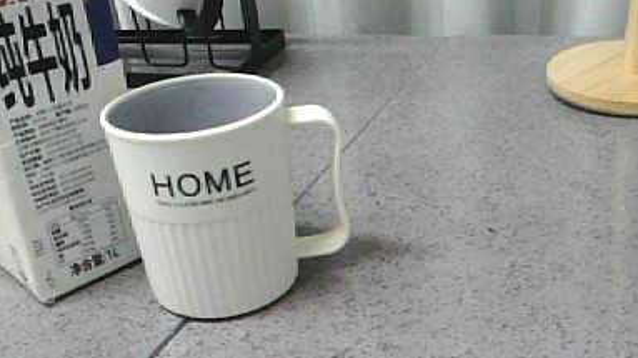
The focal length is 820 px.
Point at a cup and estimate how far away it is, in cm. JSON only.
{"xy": [195, 140], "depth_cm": 34.1}
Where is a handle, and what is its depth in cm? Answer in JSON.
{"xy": [328, 242], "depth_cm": 41.9}
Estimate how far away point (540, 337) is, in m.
0.360
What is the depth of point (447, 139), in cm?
55.6
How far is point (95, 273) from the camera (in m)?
0.431
